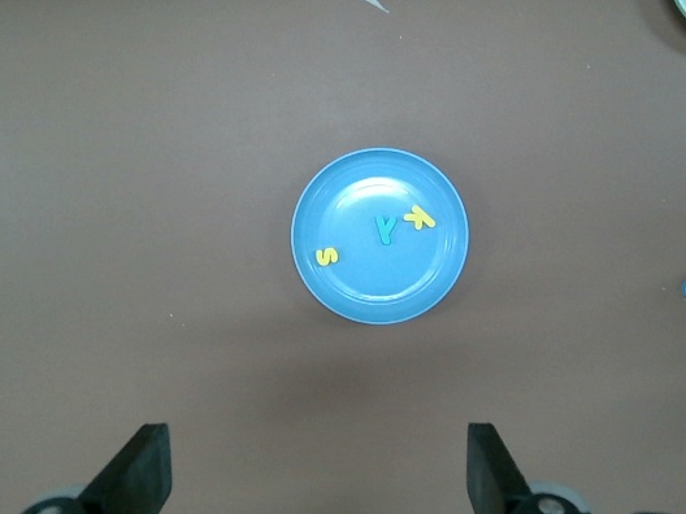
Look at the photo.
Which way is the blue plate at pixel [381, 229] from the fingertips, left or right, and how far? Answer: right 4.3 cm
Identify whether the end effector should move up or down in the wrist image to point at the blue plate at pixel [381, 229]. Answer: up
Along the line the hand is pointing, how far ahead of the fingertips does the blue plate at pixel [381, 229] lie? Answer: roughly 41.7 cm
